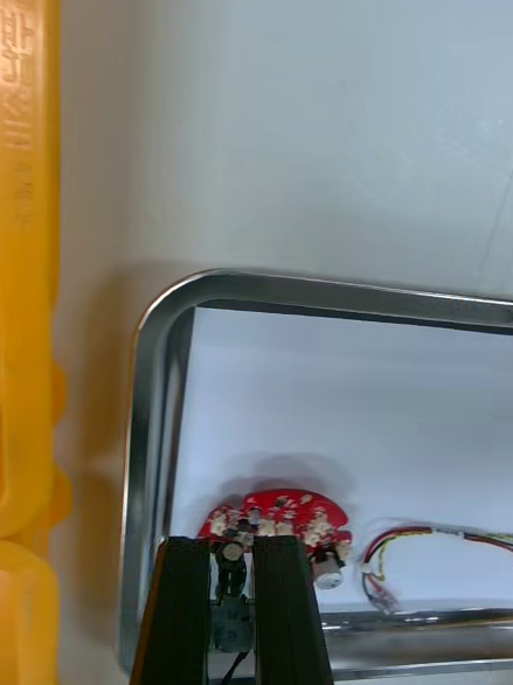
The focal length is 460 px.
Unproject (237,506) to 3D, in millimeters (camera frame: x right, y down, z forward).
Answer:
(-11, 95, 267)

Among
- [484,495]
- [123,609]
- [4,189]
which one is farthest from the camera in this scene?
[484,495]

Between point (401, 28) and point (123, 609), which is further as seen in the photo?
point (123, 609)

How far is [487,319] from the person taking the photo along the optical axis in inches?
8.91

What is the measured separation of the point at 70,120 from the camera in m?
0.18

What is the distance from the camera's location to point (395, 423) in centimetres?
26.4

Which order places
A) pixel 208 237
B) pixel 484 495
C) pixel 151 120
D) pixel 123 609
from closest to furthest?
pixel 151 120 → pixel 208 237 → pixel 123 609 → pixel 484 495

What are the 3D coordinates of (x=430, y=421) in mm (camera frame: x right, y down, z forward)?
(100, 45, 268)

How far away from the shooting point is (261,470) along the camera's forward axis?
26.0cm

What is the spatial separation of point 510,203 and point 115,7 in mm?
199

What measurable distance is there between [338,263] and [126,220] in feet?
0.33

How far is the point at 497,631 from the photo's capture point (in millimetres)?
335

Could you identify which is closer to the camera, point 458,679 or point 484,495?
point 484,495

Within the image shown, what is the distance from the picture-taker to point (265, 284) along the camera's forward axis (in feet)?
0.63

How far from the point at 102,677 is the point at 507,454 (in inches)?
11.84

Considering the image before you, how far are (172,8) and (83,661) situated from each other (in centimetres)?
36.7

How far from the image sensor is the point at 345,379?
247mm

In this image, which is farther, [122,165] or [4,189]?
[122,165]

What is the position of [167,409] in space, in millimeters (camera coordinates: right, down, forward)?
(-44, 33, 228)

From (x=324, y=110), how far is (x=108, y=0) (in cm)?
9.6

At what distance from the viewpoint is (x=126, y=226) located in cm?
20.2

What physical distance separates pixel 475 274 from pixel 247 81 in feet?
0.48

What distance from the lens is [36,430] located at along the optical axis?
15.6 centimetres
